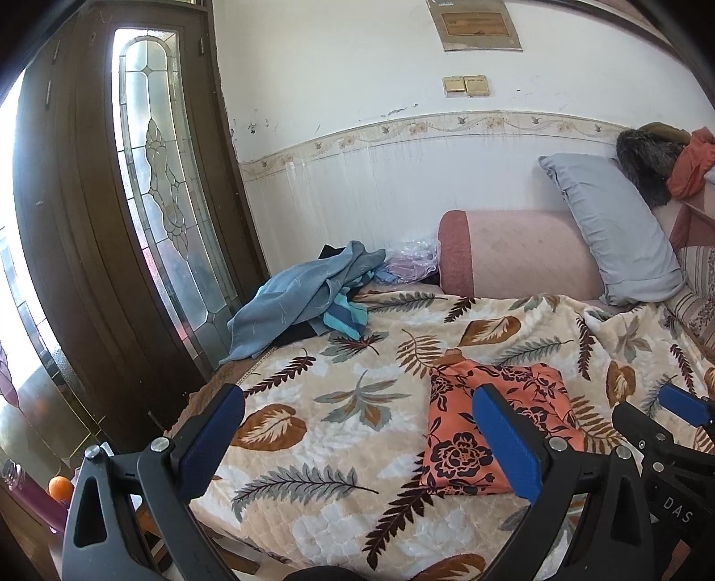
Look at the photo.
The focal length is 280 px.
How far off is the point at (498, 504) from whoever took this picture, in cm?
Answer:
roughly 25.4cm
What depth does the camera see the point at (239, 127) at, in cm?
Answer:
roughly 103.1cm
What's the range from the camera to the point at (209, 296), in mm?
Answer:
roughly 1010mm
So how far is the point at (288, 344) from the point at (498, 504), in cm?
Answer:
roughly 59.9cm
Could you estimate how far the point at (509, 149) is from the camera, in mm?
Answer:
roughly 769mm
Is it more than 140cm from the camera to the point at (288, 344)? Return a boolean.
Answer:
false
